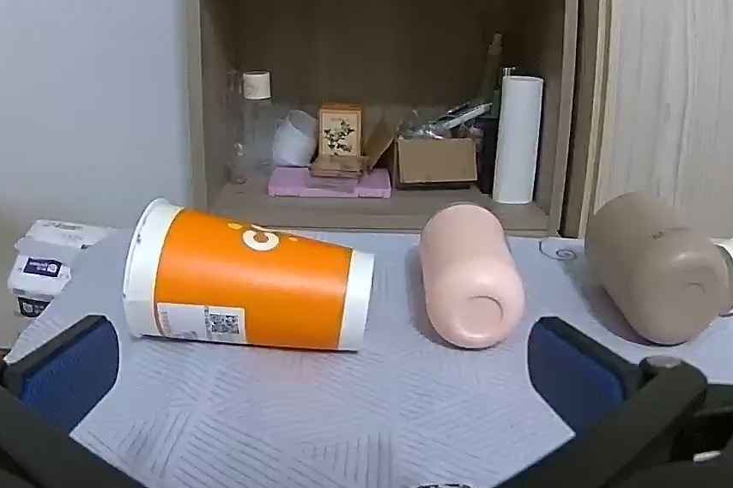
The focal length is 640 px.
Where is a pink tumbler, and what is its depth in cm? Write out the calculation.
Pixel: (472, 284)
Opposite edges: (423, 281), (516, 270)
Apparent span = sqrt((516 - 423)^2 + (281 - 270)^2) = 94 px
Real span: about 5.5 cm
Distance = focal length * real span / apparent span = 640 * 5.5 / 94 = 37.4 cm
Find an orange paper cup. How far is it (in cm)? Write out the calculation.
Pixel: (201, 276)
Opposite edges: (126, 263), (369, 296)
Apparent span = sqrt((369 - 126)^2 + (296 - 263)^2) = 245 px
Real span: about 13.7 cm
Distance = focal length * real span / apparent span = 640 * 13.7 / 245 = 35.8 cm
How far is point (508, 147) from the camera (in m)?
0.862
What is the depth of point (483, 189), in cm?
92.1
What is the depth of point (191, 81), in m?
0.797
